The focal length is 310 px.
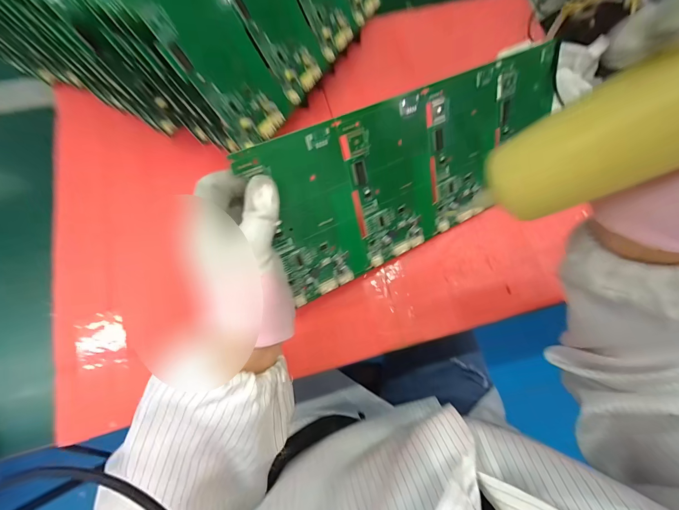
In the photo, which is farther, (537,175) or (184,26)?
(184,26)

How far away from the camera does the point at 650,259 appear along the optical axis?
0.541ft

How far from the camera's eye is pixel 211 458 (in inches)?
8.36

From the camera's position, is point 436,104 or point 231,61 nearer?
point 436,104

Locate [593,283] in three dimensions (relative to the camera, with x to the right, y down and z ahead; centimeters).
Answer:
(15.7, 1.8, 18.9)

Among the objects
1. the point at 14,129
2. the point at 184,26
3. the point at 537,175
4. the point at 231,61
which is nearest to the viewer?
the point at 537,175

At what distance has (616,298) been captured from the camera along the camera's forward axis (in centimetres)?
17.9

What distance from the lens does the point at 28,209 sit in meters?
0.431

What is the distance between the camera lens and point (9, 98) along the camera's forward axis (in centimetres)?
42.6

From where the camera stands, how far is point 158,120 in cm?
31.4

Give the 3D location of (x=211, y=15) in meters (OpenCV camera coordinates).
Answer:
(-0.140, -0.262, 0.334)

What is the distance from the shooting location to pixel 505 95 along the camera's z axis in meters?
0.289

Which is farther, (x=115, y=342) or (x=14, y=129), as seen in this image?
(x=14, y=129)

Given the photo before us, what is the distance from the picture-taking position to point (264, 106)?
30.6 centimetres

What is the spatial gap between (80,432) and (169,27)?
0.358 m

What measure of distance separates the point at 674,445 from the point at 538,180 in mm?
220

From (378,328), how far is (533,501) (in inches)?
6.75

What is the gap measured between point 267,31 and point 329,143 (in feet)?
0.541

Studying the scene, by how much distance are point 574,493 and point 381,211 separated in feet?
0.742

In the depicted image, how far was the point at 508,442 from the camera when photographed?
0.217 metres

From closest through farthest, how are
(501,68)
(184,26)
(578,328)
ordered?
(578,328) < (501,68) < (184,26)

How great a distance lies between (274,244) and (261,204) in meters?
0.045

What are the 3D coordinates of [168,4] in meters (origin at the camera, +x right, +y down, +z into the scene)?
(-0.173, -0.253, 0.308)
